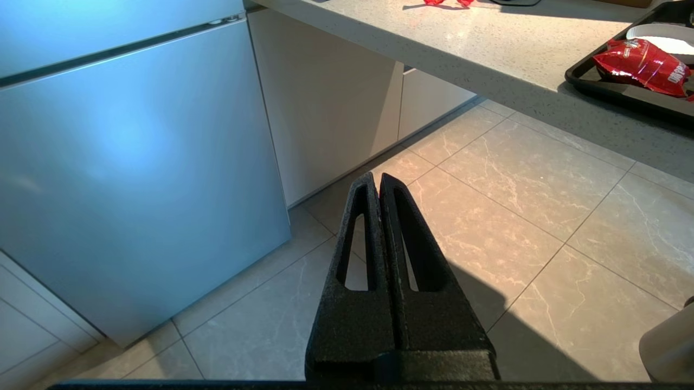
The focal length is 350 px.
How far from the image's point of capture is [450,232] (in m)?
1.299

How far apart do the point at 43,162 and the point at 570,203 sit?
1603 millimetres

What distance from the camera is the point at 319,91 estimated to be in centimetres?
109.7

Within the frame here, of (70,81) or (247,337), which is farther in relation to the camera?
(247,337)

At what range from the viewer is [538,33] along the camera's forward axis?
0.519m

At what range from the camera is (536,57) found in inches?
18.10

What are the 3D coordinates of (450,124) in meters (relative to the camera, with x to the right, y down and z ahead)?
(0.505, -0.335, 1.774)

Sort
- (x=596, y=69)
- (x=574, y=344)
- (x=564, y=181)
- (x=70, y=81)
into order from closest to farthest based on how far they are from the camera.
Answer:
(x=596, y=69)
(x=70, y=81)
(x=574, y=344)
(x=564, y=181)

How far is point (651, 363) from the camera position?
0.946 metres

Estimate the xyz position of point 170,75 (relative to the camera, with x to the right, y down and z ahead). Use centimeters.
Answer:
(-35.9, -23.3, 71.5)

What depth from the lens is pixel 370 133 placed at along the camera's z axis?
138.4 cm

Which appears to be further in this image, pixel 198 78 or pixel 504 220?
pixel 504 220

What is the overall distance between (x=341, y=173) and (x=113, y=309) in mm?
841

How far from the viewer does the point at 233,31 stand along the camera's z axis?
75.7cm

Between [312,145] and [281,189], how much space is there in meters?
0.198

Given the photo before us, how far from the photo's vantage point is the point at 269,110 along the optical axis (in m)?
1.004

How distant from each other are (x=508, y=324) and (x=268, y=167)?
847 millimetres
